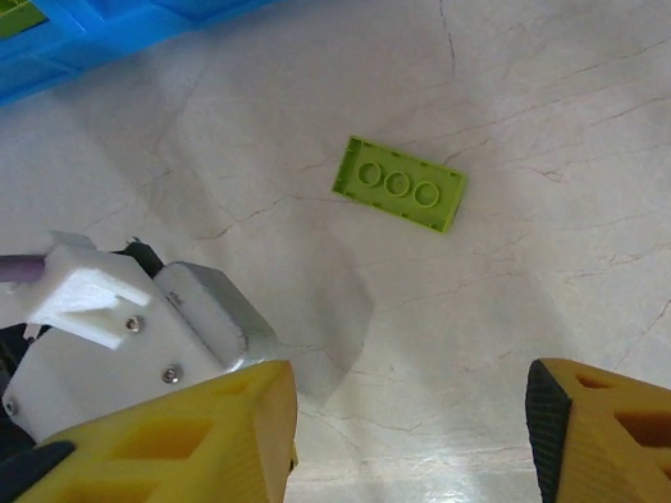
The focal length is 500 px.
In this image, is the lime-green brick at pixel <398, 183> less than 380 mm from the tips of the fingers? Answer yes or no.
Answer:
yes
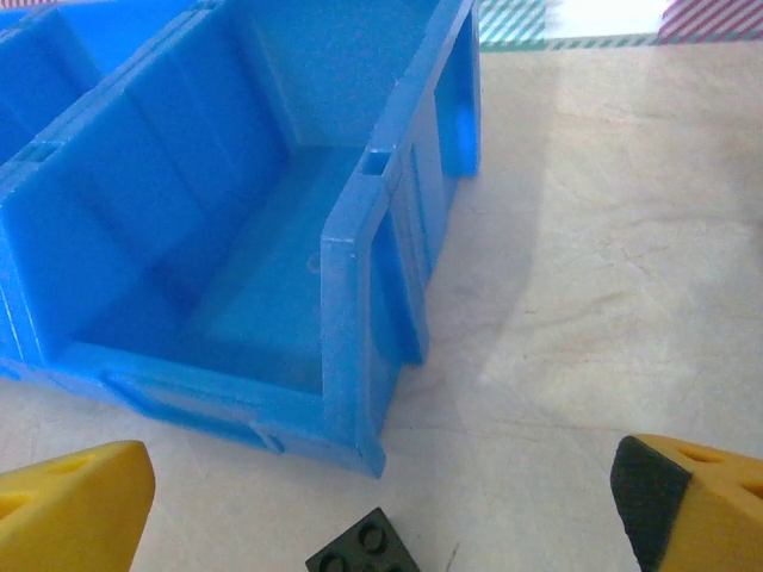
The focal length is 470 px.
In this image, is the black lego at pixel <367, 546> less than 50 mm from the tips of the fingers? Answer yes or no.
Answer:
no
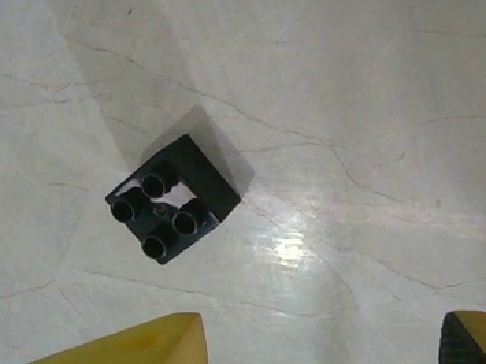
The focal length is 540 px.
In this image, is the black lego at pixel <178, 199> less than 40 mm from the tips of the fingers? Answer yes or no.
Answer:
no
